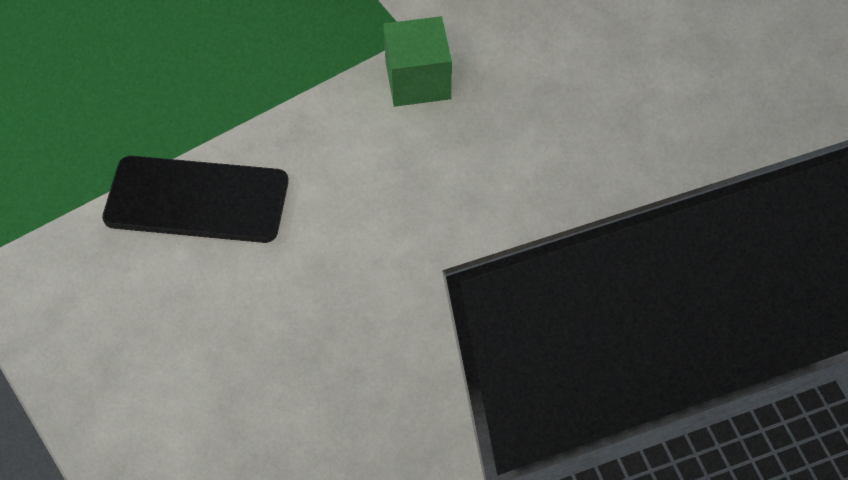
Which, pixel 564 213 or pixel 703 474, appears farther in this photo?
pixel 564 213

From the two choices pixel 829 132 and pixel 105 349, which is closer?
pixel 105 349

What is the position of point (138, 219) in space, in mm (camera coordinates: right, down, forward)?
(-248, -18, 1019)

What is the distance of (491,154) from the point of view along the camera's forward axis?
1.062 m

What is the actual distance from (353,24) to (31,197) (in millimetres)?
344

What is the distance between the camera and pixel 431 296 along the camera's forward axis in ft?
3.237

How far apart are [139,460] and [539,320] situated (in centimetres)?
33.6

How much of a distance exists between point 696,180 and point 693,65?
5.20 inches

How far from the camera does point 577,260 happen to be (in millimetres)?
813

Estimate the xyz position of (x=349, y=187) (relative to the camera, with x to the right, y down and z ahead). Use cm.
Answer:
(-6.6, -4.7, 104.5)

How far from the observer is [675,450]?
90.0 centimetres

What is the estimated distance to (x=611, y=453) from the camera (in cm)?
90.0

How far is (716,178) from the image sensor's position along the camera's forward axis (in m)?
1.046

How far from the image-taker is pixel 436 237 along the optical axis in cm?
101.7

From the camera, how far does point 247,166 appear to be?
1.047 m

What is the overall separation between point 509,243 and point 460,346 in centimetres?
21.3

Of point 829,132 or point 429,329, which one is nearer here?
point 429,329
